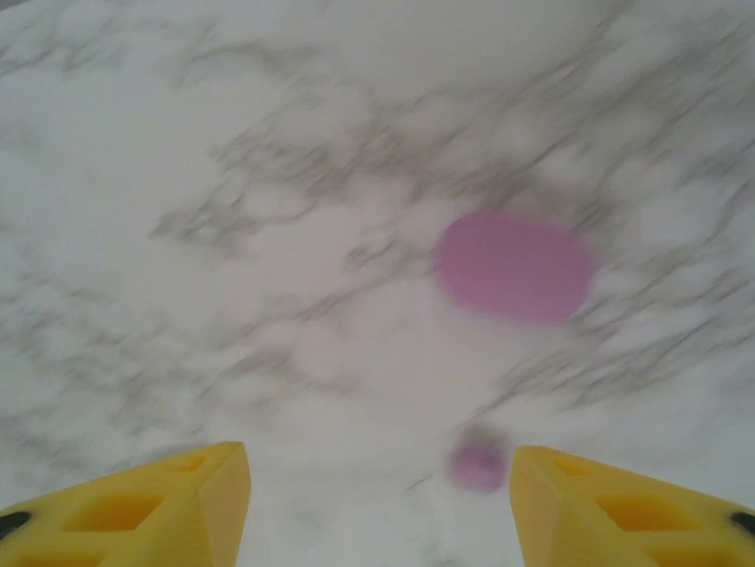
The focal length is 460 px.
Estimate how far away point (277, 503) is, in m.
0.222
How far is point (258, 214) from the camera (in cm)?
23.7
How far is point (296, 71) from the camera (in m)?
0.237
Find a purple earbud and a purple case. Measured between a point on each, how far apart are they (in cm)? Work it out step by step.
Purple earbud: at (479, 464), depth ≈ 18.6 cm
Purple case: at (514, 266), depth ≈ 17.3 cm
Offset across the image ≈ 8.0 cm
Depth offset = 18.6 − 17.3 = 1.3 cm
Total distance = √(offset across the image² + depth offset²) = √(8.0² + 1.3²) = 8.1 cm
